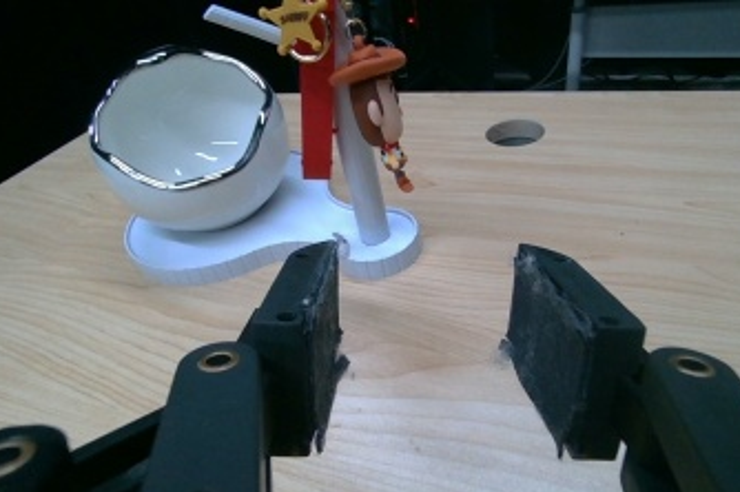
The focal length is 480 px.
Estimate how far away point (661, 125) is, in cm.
38.5
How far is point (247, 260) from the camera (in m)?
0.332
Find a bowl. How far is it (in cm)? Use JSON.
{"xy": [187, 134], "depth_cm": 38.5}
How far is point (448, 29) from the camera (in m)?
1.730
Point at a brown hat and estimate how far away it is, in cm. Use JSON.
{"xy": [373, 60], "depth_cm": 21.1}
